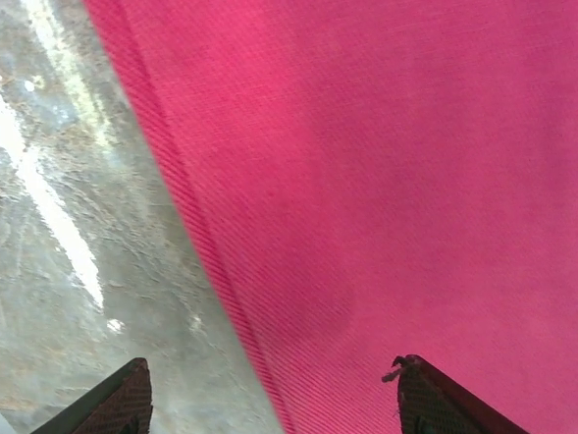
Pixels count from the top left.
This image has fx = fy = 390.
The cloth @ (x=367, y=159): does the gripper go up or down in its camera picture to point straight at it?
up
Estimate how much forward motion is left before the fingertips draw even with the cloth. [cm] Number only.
3.4
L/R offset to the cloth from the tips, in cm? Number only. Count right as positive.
2.5
